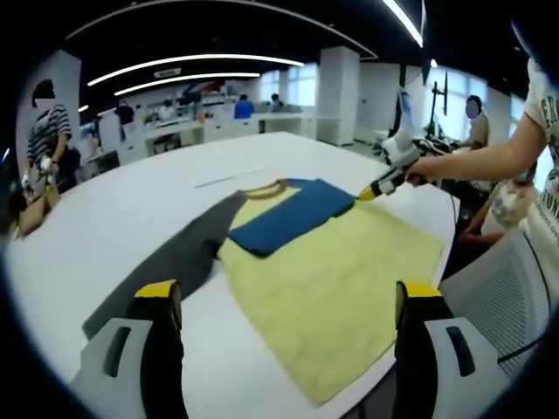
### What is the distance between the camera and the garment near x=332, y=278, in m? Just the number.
0.242

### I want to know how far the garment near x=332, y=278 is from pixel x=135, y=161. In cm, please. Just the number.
233.6

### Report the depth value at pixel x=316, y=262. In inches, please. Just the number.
10.6

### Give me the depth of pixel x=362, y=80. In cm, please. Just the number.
399.7

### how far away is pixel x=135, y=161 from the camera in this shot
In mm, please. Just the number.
1571

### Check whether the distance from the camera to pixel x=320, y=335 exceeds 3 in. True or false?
True

